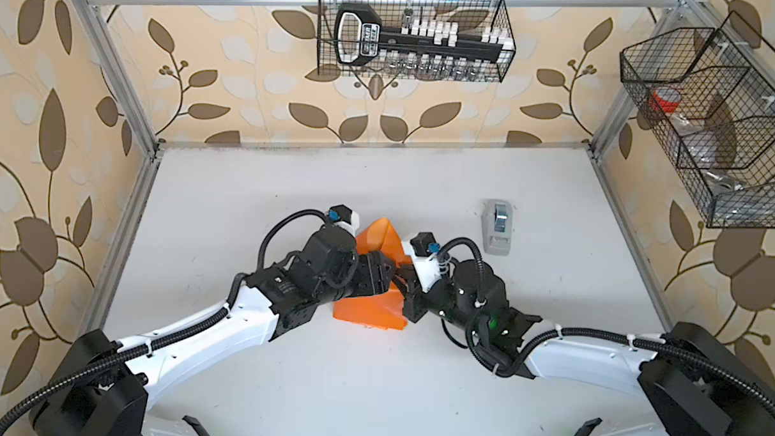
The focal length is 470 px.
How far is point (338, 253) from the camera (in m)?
0.63
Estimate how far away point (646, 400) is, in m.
0.47
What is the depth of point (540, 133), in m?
1.24
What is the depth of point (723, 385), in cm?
47.3
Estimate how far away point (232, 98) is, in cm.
114.6
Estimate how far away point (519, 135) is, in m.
1.24
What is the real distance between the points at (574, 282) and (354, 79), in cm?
65.6
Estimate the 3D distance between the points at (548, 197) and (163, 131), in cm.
99.0
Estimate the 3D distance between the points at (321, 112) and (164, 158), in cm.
42.5
